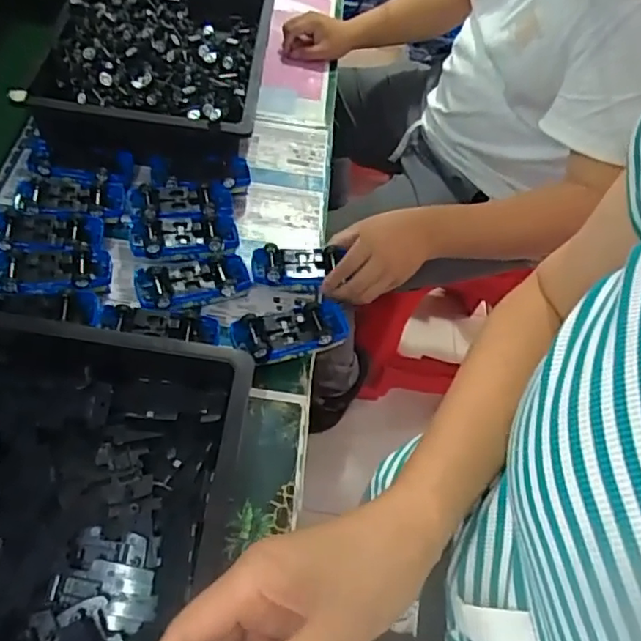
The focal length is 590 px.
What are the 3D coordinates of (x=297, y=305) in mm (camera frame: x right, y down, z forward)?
(-29, -19, 713)

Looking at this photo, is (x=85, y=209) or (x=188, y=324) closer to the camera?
(x=188, y=324)

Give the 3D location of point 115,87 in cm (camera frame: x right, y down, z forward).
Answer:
(-27.7, -31.4, 76.4)

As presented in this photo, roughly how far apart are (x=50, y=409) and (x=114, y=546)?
0.137 meters

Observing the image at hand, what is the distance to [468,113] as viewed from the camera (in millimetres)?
911

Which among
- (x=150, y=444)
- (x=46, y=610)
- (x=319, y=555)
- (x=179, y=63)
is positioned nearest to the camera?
(x=319, y=555)

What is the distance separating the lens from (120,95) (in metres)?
0.766

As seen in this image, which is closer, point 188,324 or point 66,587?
point 66,587

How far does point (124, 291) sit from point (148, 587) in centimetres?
34.0

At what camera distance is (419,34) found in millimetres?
1097

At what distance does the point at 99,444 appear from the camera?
0.542 metres

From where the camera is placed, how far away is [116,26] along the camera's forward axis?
827 mm

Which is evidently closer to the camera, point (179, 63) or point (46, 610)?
point (46, 610)

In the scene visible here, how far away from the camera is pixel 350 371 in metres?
1.202

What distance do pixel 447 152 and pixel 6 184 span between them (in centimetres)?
65.5

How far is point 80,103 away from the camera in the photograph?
2.446 feet

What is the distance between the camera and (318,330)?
0.653 meters

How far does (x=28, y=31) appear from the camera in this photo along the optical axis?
1.038 m

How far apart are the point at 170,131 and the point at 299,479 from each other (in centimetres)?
46.6

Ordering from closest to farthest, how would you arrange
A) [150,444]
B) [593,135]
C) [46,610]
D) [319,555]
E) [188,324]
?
[319,555] → [46,610] → [150,444] → [188,324] → [593,135]

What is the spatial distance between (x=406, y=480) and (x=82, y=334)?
0.380 metres

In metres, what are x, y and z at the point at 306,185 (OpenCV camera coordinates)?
(-0.021, -0.195, 0.841)

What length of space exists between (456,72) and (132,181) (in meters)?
0.529
